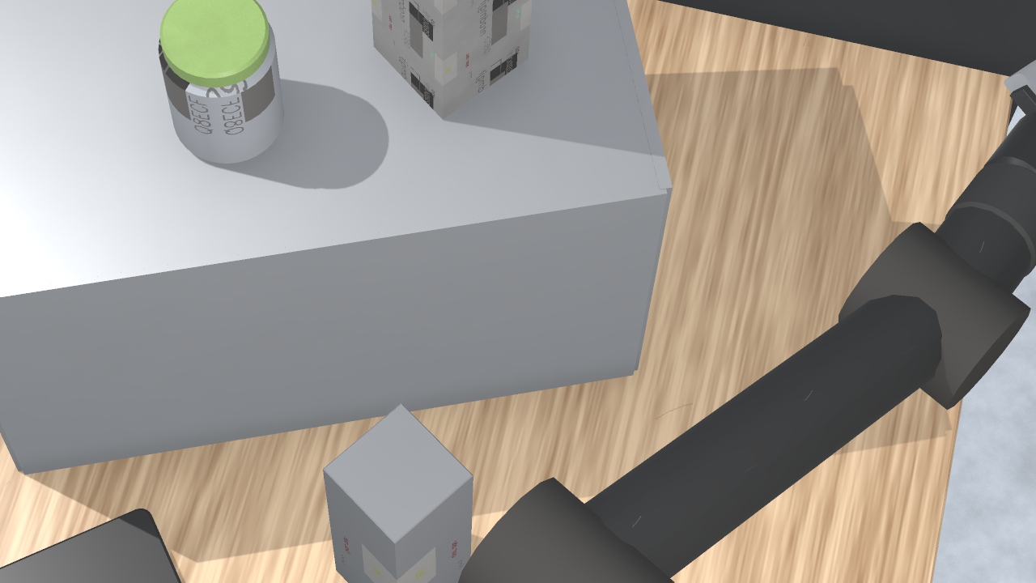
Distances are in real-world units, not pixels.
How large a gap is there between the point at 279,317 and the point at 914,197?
55.0 centimetres

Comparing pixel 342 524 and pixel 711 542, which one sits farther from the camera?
pixel 342 524

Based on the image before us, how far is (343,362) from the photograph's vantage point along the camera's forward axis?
1.604 m

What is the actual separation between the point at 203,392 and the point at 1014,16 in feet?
2.244

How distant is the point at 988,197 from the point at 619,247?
0.241m

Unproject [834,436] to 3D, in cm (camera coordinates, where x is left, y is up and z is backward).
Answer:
(-18.4, -8.4, -133.9)

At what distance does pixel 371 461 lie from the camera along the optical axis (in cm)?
147.2

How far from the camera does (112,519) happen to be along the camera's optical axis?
65.13 inches

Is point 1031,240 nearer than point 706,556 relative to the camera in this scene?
Yes

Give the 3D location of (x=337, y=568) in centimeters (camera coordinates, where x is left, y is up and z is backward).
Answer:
(12.8, -19.8, -164.4)

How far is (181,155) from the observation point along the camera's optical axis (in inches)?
57.66

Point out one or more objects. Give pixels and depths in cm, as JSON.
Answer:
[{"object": "box", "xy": [399, 506], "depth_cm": 146.0}]

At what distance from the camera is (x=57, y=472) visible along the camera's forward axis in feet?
5.509

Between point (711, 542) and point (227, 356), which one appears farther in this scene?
point (227, 356)

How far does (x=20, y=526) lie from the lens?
1661 millimetres

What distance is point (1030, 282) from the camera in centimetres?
264.1

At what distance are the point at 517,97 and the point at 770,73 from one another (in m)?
0.409

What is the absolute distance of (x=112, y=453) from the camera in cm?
167.3
